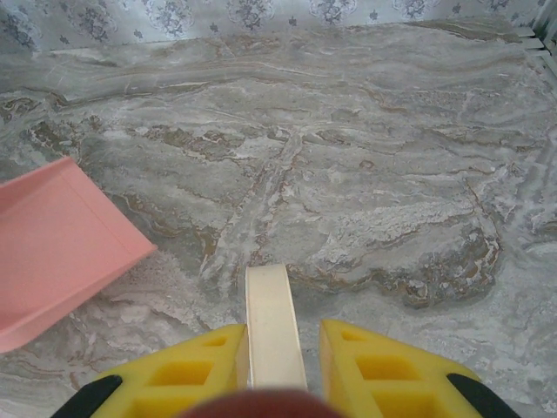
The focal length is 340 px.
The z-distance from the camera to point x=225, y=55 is 48 centimeters.
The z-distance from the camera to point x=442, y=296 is 27 centimeters.
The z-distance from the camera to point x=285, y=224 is 32 centimeters.
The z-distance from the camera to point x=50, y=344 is 28 centimeters.
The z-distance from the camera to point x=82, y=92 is 46 centimeters.
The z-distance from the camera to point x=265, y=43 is 49 centimeters.
